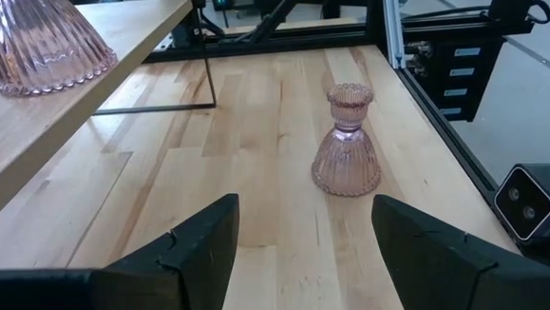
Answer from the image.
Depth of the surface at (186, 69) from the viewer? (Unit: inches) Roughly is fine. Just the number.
22

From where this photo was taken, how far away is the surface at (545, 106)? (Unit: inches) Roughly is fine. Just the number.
57

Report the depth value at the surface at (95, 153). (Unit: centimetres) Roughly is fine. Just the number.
38

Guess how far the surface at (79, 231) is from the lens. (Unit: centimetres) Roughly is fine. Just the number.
28

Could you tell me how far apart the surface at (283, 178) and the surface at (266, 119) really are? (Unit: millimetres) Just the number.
115

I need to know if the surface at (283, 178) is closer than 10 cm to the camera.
No.

